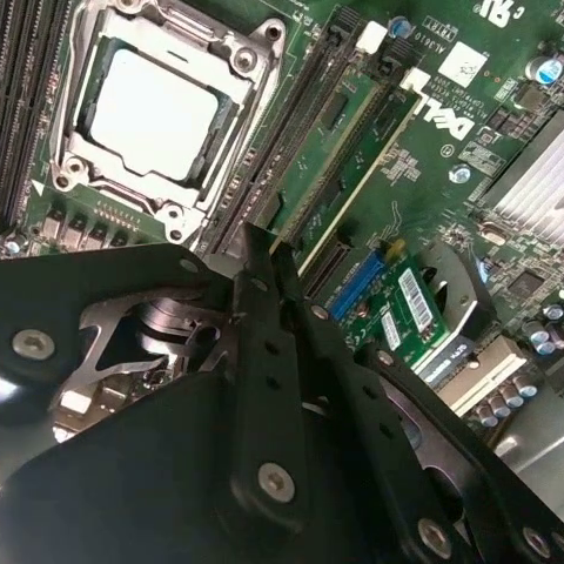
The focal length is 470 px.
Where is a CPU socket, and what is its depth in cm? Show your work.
Pixel: (165, 96)
Edges: (59, 100), (250, 135)
Span in pixels = sqrt((250 - 59)^2 + (135 - 100)^2) = 194 px
Real span ≈ 7.8 cm
Distance from the camera = focal length * real span / span in pixels = 470 * 7.8 / 194 = 18.9 cm
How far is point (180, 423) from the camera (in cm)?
7.7
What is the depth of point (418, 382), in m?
0.120
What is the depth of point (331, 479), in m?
0.079
